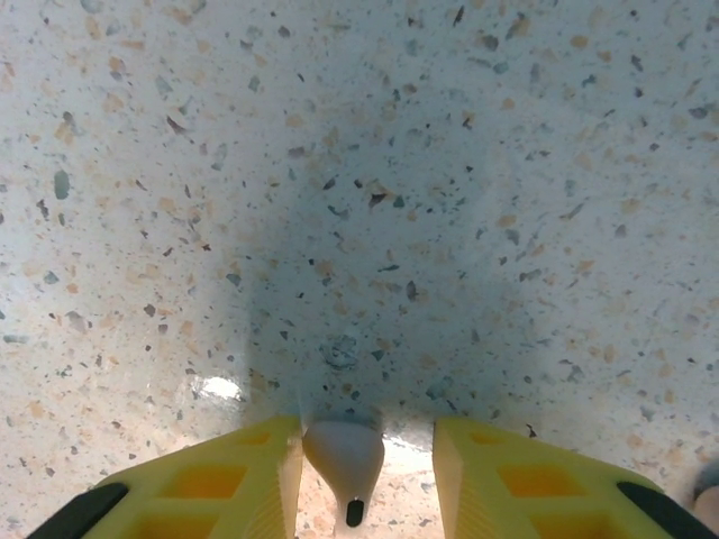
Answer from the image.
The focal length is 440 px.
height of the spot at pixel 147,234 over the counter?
Approximately 0.0 in
